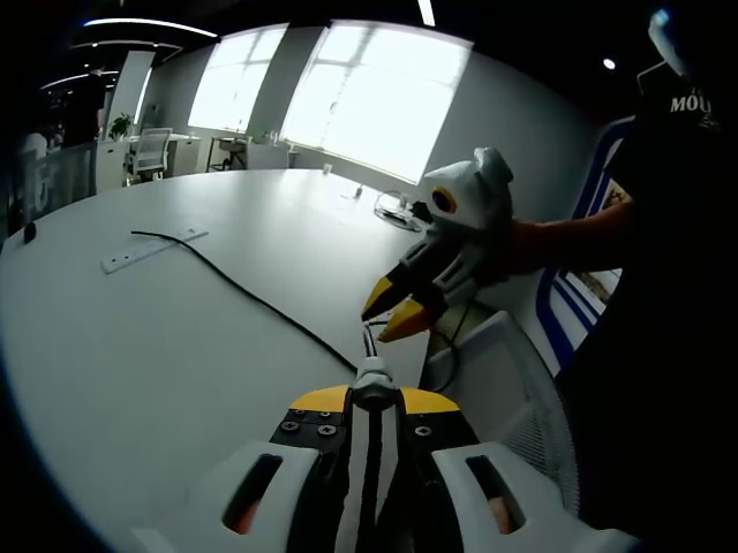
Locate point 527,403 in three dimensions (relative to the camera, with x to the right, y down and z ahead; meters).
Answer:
(0.180, 0.146, 0.214)

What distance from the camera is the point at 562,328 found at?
136.7 centimetres

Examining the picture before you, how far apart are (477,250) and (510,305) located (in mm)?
2467

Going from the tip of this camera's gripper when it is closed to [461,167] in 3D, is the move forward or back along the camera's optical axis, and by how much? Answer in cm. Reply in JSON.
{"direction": "forward", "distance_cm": 7.6}

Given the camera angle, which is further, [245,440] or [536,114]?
[536,114]

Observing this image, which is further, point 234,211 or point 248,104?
point 248,104

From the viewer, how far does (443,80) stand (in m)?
1.835

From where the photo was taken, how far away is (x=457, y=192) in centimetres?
18.9

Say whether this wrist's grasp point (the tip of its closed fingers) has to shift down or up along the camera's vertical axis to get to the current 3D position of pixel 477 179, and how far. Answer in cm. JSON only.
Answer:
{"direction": "up", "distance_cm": 14.3}

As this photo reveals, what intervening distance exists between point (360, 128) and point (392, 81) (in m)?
0.681

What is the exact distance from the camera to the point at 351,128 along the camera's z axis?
2.366 m

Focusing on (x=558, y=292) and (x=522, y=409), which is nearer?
(x=522, y=409)

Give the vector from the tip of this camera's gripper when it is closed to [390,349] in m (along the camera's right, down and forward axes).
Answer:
(0.027, 0.064, 0.292)

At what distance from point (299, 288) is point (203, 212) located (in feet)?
1.474

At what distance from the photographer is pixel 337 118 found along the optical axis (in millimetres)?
2354

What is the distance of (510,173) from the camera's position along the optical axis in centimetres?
17.7

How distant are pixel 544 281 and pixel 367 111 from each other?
2.501 metres

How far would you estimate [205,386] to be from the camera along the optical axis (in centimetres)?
22.3

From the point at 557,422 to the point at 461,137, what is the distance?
246.7 cm

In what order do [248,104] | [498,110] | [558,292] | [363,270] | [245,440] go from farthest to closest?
[248,104]
[498,110]
[558,292]
[363,270]
[245,440]

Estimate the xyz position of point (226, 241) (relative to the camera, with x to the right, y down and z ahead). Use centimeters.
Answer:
(-35.5, -9.0, 51.3)

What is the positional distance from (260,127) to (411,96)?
79.05 inches

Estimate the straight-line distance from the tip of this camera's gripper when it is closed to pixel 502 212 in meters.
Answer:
0.184

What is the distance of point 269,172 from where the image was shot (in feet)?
4.339

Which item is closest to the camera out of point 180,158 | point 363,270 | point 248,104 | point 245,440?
point 245,440

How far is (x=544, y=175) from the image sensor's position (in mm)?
1801

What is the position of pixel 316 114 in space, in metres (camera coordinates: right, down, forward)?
(-0.676, -1.971, 2.399)
